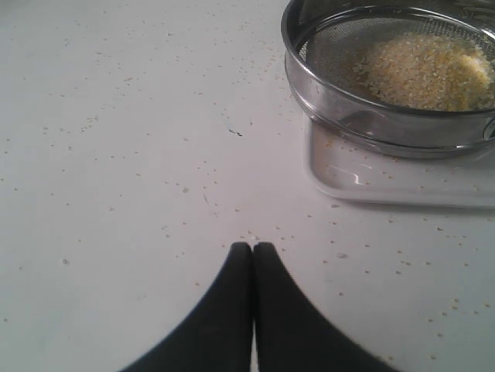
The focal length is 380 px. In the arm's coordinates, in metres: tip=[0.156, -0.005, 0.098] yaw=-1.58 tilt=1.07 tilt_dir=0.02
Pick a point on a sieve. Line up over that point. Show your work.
Sieve: at (371, 116)
Where the gripper would land: (259, 366)
Error right in the image ≈ 0.078 m
Error up in the image ≈ 0.137 m
Image right, in the arm's axes = (cos(yaw), sin(yaw)) = (cos(-1.58), sin(-1.58)) = (-0.009, -1.000)
Image up, in the arm's axes = (-sin(yaw), cos(yaw)) = (1.000, -0.009)
Move = error right * image right + error up * image up = 0.078 * (-0.009, -1.000) + 0.137 * (1.000, -0.009) = (0.136, -0.079) m
Goal = tip + move = (0.156, -0.005) + (0.136, -0.079) = (0.292, -0.084) m
Length of the move = sqrt(0.136^2 + (-0.079)^2) = 0.157 m
Lined up already (within 0.02 m)? 0.157 >= 0.02, so no
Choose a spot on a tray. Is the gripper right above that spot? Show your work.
Tray: at (387, 182)
Where the gripper would land: (259, 366)
Error right in the image ≈ 0.094 m
Error up in the image ≈ 0.118 m
Image right, in the arm's axes = (cos(yaw), sin(yaw)) = (cos(-1.58), sin(-1.58)) = (-0.009, -1.000)
Image up, in the arm's axes = (-sin(yaw), cos(yaw)) = (1.000, -0.009)
Move = error right * image right + error up * image up = 0.094 * (-0.009, -1.000) + 0.118 * (1.000, -0.009) = (0.117, -0.095) m
Goal = tip + move = (0.156, -0.005) + (0.117, -0.095) = (0.273, -0.100) m
Length of the move = sqrt(0.117^2 + (-0.095)^2) = 0.151 m
Lined up (within 0.02 m)? 0.151 >= 0.02, so no
